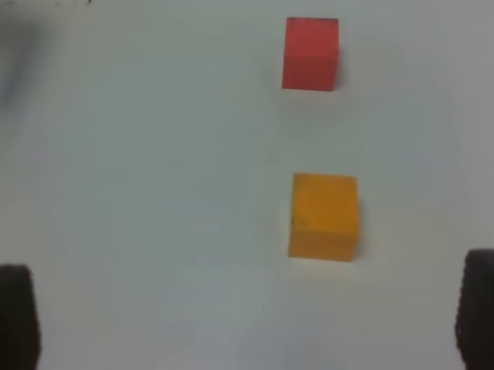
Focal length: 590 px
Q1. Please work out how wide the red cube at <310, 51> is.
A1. 4.0 cm

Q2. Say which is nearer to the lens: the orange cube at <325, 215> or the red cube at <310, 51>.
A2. the orange cube

